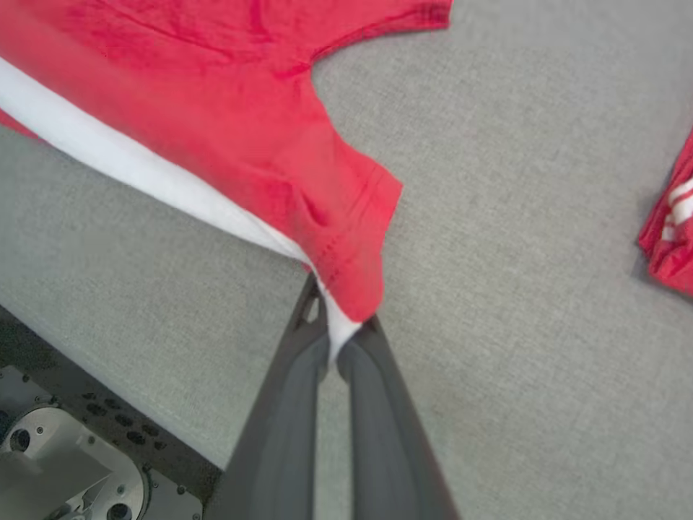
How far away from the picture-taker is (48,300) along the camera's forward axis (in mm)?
191

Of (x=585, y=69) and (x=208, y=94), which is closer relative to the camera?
(x=208, y=94)

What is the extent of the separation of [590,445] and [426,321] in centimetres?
10.8

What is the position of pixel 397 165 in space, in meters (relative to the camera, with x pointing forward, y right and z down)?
(0.210, 0.030, -0.056)

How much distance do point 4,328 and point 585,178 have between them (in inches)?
13.86

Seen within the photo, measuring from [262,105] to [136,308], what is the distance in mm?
137

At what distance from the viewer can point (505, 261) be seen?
0.20 metres

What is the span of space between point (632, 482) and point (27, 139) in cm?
40.8

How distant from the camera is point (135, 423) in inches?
7.16

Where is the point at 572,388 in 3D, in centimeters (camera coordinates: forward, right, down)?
(19.3, 12.2, 7.0)

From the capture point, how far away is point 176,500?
17.5cm

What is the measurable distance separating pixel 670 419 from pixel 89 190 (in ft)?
1.18

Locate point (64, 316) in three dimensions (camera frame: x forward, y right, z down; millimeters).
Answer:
(189, -156, 31)

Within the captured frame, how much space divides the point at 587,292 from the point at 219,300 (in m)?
0.21

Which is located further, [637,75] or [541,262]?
[637,75]

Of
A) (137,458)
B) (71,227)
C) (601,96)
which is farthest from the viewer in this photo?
(601,96)

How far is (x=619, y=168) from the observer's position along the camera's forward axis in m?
0.22

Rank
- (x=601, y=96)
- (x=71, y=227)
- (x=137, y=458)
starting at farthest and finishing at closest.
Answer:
(x=601, y=96) → (x=71, y=227) → (x=137, y=458)

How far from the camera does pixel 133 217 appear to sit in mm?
205

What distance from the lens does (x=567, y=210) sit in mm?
211

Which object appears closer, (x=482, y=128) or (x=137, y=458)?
(x=137, y=458)

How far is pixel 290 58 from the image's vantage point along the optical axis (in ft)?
0.70

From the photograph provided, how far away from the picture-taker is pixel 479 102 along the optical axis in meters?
0.22
